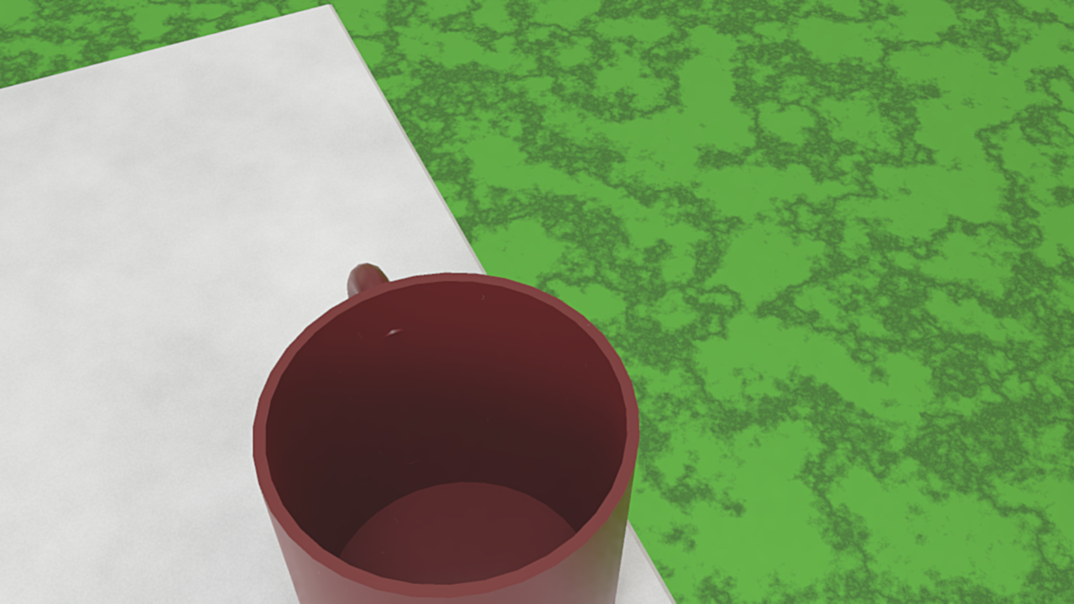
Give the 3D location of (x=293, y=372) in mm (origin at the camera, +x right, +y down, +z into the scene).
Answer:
(-61, 18, 285)

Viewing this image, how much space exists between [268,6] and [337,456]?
1.510m

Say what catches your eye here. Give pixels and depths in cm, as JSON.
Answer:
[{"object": "mug", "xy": [448, 447], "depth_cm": 36.1}]

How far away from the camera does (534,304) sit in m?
0.298

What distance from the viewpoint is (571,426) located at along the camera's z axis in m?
0.326

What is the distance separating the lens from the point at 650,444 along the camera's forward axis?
1.231 metres

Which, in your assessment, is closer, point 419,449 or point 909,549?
point 419,449

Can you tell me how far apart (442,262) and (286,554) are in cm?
19.3

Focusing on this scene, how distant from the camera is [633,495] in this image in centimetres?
119.1

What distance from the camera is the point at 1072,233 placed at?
4.714ft

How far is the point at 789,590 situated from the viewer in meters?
1.126

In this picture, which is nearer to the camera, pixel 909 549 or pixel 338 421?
pixel 338 421

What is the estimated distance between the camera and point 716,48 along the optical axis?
65.53 inches

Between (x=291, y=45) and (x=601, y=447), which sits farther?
(x=291, y=45)

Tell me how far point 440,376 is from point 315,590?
8.4cm

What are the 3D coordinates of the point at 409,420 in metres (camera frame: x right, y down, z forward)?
(-0.038, 0.036, 0.344)

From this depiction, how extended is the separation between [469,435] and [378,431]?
0.102ft

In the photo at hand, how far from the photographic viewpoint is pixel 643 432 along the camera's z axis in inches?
48.85
